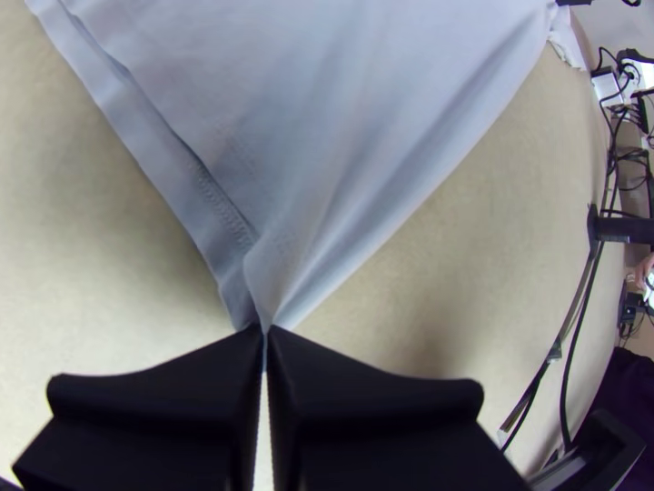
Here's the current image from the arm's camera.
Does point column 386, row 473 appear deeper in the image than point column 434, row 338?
no

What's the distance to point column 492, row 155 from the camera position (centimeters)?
17.9

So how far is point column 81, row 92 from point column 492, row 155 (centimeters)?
22.5

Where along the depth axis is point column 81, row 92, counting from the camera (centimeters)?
8.6

